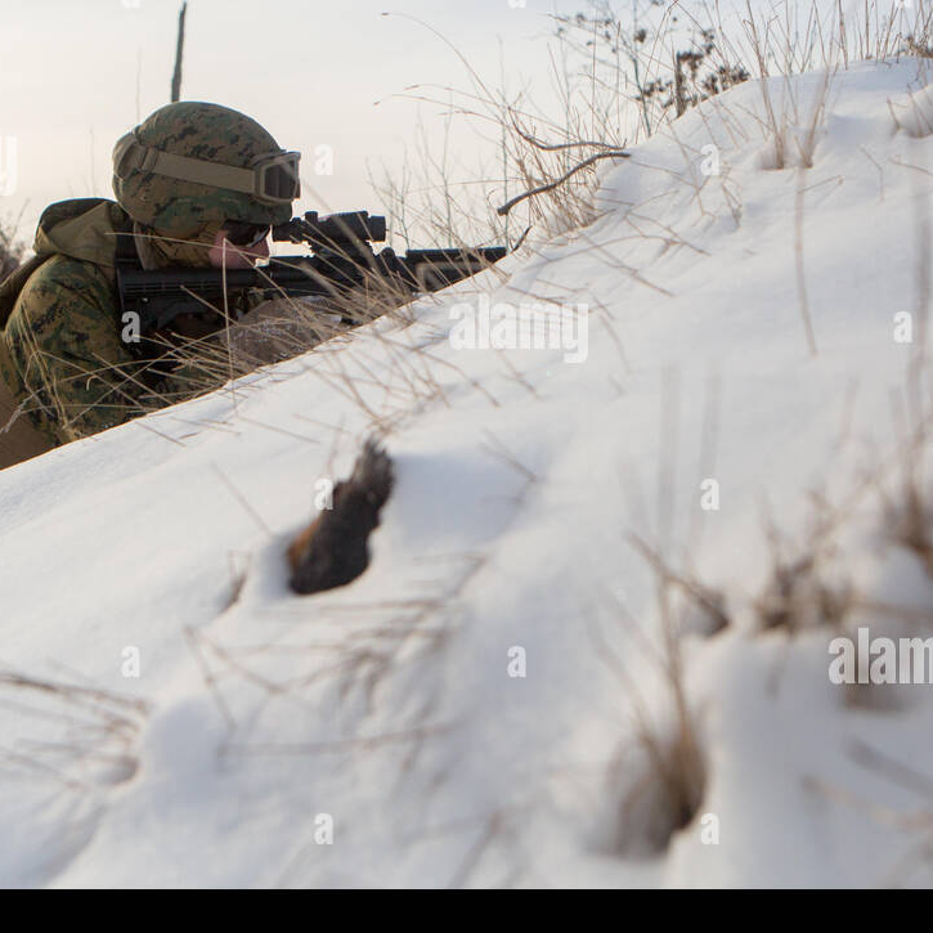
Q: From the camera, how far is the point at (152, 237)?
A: 1.81 metres
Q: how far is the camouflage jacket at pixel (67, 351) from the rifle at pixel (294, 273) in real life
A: 0.35 metres
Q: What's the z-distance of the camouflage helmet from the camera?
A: 1.83 metres
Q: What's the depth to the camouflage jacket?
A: 1.75 metres
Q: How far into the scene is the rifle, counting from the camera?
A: 1.75 metres
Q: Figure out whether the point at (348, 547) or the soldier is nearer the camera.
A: The point at (348, 547)
